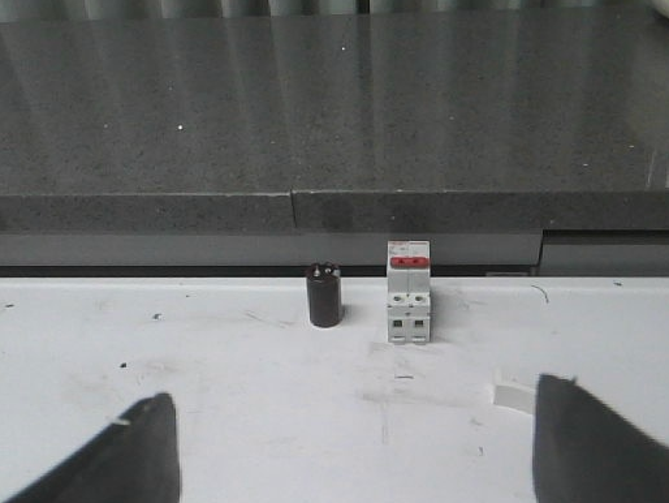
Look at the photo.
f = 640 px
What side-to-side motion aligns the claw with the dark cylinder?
Left by 2.8 centimeters.
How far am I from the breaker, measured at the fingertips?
40.4 centimeters.
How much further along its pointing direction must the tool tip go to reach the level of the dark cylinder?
40.6 centimeters.
